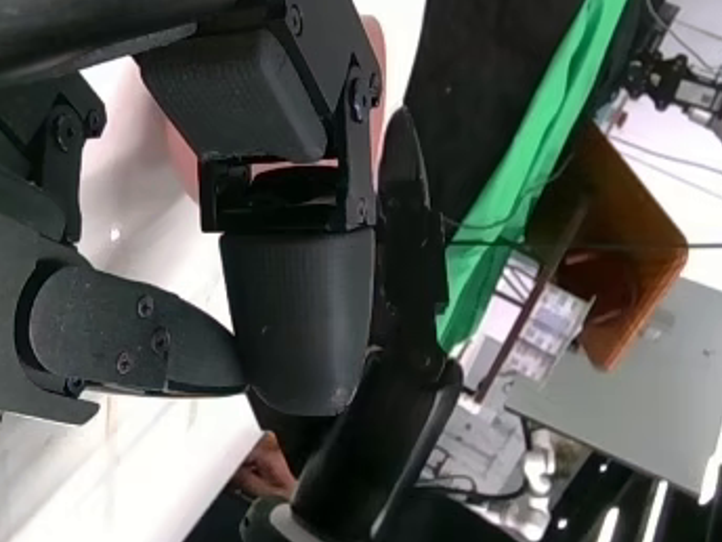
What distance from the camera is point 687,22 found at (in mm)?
1997

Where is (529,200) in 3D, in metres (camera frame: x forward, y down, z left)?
(1.172, -0.098, -0.229)

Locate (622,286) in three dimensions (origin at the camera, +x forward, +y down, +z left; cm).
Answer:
(121.0, 2.0, -36.0)

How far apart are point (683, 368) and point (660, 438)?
0.18 metres

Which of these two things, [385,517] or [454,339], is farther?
[454,339]

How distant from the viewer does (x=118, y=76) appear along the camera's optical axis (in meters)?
0.32

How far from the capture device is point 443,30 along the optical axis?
0.93 meters

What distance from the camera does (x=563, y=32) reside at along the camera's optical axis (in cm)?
86.9

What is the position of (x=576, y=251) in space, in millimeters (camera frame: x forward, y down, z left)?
(1220, -30, -301)

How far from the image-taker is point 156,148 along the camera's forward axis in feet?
1.25

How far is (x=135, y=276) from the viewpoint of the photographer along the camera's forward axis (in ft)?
1.39

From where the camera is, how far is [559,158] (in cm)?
128.8

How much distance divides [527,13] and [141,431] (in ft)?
1.95

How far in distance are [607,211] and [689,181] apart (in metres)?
1.01

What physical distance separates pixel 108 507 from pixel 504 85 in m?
0.62

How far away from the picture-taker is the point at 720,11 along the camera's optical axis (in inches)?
76.85

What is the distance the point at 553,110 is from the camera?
937 millimetres

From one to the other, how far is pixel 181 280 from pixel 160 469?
19.6 centimetres

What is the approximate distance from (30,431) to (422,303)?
212 mm
